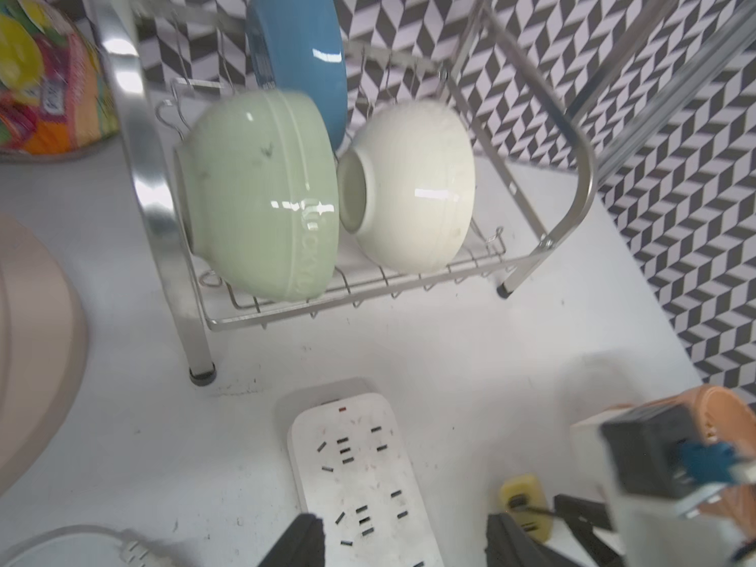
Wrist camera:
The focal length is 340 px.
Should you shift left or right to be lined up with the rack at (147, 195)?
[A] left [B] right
[A]
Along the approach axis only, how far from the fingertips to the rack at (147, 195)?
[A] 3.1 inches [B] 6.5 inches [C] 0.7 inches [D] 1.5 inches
[A]
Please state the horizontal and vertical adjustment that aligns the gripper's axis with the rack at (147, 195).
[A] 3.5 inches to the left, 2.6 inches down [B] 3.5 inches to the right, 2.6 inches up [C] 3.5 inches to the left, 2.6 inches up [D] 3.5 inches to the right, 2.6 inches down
[C]
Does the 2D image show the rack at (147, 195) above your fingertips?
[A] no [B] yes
[B]
